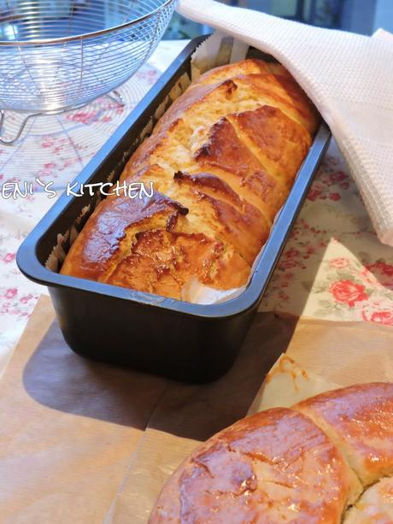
How far back from the lens is the loaf pan at (142, 312)? Answer in inches. I'd say 20.1 inches.
Can you tell me whether the panettone bread at (202, 185) or the point at (7, 141) is closer to the camera? The panettone bread at (202, 185) is closer.
Tell me the distance between the panettone bread at (202, 185) and the loaf pan at (142, 312). Answer in inches. Roughly 4.2 inches.
Which one is deeper in the image, the point at (256, 433) or the point at (16, 207)? It would be the point at (16, 207).
Quick one: depth of the point at (188, 425)? Answer in inches. Somewhere near 21.1 inches.
Please estimate how far the point at (16, 207) lies from the point at (188, 425). Answer in inches. Roughly 9.0 inches.
Distance from the point at (7, 141) to the point at (256, 433)? Answer in inches. They're about 14.2 inches apart.
